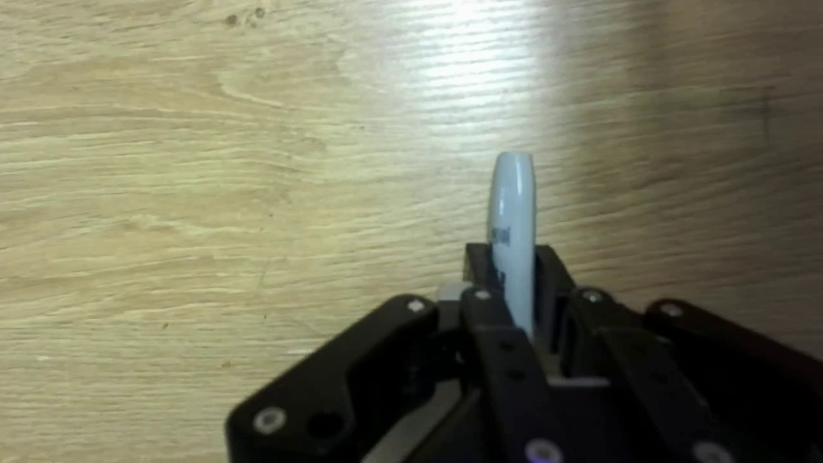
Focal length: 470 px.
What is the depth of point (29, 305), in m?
0.204
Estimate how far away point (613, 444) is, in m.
0.082
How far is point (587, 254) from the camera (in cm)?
17.7
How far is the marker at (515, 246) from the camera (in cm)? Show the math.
True span ~ 1.4 cm
Endpoints: (492, 246), (534, 246)
Apparent span = 534 - 492 = 42 px
Distance from the camera = focal length * true span / apparent span = 470 * 1.4 / 42 = 15.7 cm
